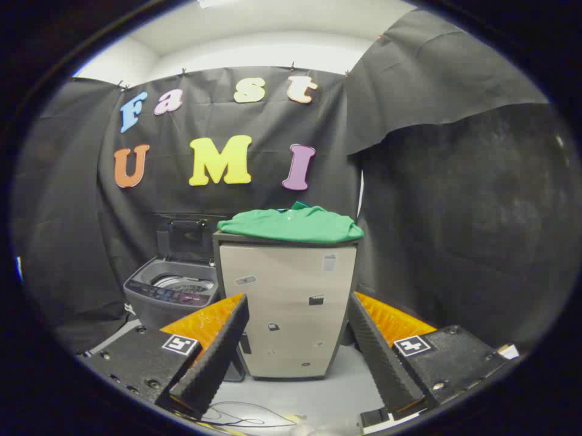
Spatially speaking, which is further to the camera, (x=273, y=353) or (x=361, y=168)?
(x=361, y=168)

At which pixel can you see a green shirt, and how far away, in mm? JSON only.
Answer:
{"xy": [291, 224], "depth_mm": 537}

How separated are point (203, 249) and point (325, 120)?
3.489 feet

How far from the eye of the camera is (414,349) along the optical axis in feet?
0.18

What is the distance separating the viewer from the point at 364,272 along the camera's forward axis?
1038 mm

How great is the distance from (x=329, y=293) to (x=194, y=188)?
93.6cm

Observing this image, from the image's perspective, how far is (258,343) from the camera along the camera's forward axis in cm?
52.0

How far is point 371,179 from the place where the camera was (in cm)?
94.3

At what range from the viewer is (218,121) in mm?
948

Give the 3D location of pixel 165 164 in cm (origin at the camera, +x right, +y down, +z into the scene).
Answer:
(-75.5, -36.6, 94.3)

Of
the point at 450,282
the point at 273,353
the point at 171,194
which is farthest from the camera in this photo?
the point at 171,194

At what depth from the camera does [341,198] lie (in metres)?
1.08

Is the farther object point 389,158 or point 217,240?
point 389,158

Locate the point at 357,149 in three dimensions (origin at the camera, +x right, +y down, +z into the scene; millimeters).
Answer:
(328, -391, 876)

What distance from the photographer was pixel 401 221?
722 mm

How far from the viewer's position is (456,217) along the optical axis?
43.1 cm

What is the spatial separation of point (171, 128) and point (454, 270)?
5.135 feet

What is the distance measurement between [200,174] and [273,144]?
45.7 cm
